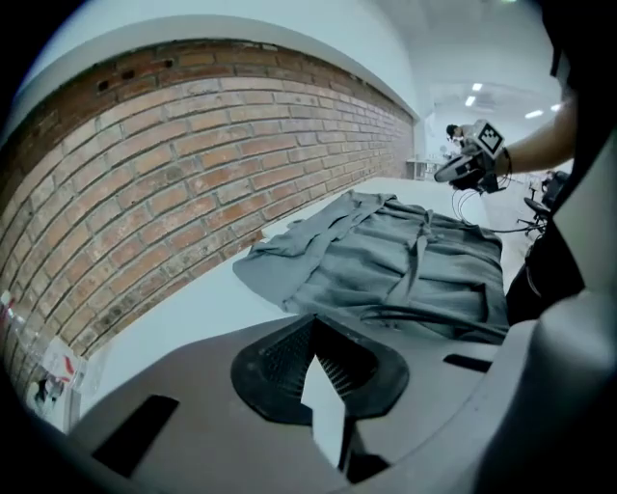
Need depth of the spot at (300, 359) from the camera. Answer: 86 millimetres from the camera.
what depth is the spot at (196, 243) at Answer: That's 372 millimetres.
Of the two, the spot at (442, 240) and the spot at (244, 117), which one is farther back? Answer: The spot at (244, 117).
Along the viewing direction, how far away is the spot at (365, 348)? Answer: 62 millimetres from the camera.
